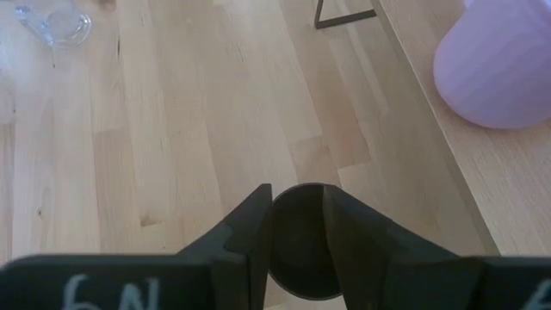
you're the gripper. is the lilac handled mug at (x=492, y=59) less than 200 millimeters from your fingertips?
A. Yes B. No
A.
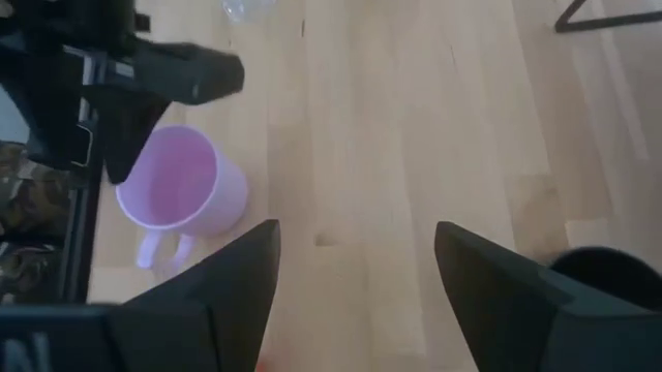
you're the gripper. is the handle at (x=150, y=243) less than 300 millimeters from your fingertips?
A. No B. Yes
B.
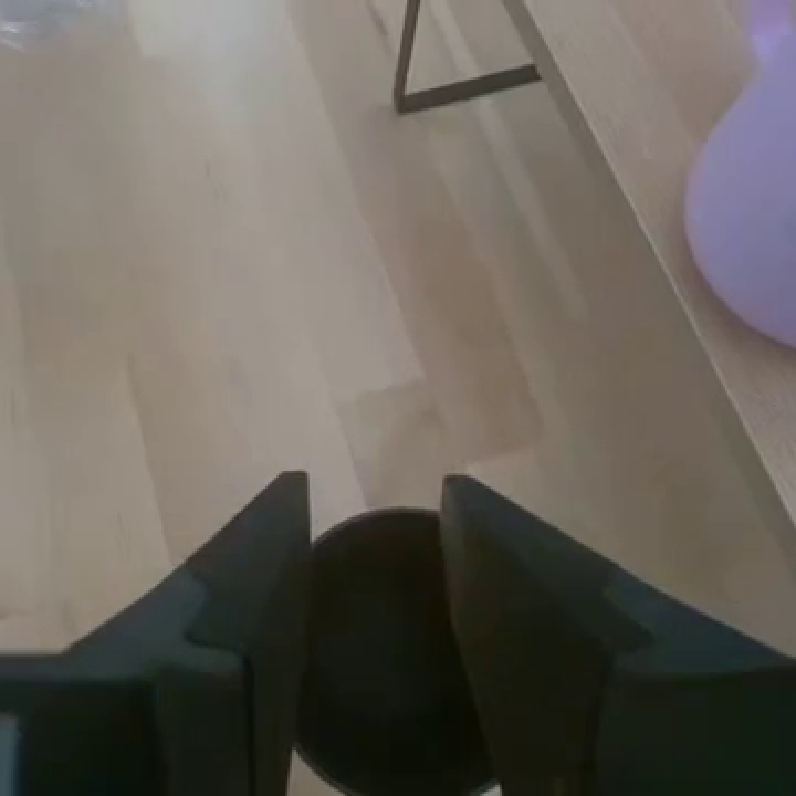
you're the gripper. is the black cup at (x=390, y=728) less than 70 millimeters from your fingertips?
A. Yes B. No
B.
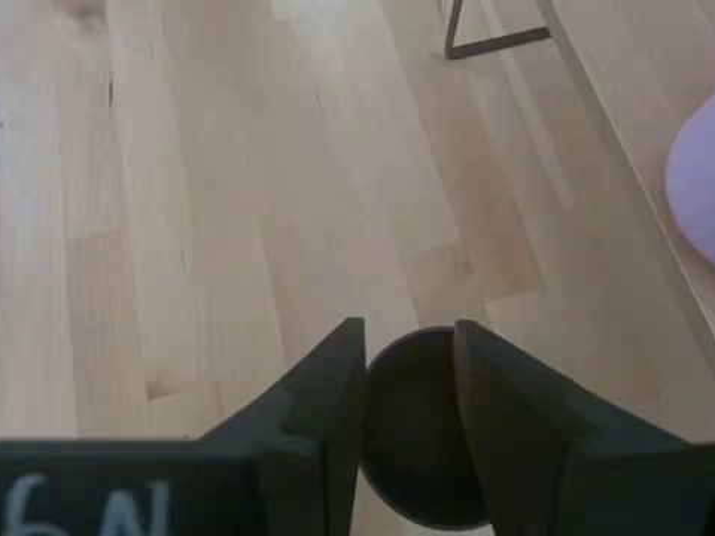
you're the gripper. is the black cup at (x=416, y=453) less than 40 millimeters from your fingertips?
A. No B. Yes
A.
